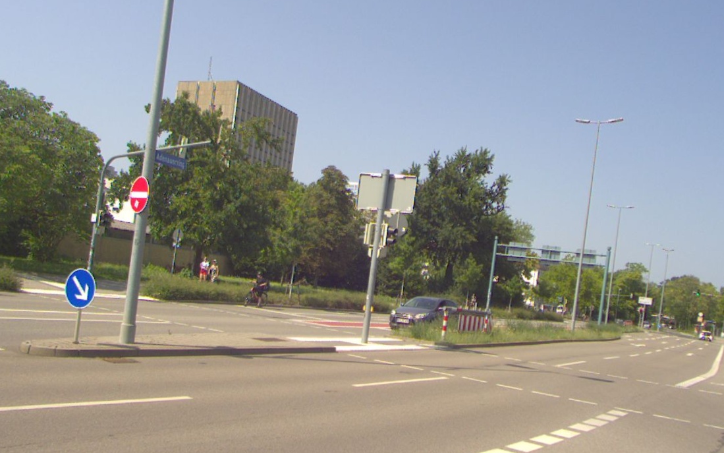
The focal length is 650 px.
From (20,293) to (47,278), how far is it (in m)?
6.11

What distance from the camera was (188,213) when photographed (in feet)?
130

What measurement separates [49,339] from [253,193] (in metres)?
33.0

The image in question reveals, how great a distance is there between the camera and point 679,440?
8.57 metres

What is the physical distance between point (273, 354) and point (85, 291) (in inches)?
151

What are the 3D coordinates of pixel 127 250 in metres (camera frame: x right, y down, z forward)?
(-18.37, 1.87, 50.34)

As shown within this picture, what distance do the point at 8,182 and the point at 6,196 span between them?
3.14ft

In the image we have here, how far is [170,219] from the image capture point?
44222mm

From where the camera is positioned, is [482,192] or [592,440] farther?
[482,192]

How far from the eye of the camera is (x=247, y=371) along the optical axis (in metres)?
9.98

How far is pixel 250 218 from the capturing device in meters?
40.6

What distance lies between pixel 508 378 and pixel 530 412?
3.91 metres

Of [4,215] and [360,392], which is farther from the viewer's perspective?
[4,215]

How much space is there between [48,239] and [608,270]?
4822cm

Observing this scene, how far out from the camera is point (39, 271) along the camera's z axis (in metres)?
29.8

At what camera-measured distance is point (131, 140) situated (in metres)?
39.9

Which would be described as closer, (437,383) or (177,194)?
(437,383)

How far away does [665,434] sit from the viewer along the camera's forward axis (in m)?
8.79

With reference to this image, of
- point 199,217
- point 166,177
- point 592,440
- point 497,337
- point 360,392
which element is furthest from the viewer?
point 166,177

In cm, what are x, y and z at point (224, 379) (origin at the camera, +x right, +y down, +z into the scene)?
(-193, 206, 893)

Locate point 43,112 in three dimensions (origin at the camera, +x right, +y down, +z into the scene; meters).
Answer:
(-14.37, -4.91, 29.44)

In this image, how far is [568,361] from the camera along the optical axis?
19.4m

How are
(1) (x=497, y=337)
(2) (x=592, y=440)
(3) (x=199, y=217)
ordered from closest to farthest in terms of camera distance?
(2) (x=592, y=440) → (1) (x=497, y=337) → (3) (x=199, y=217)
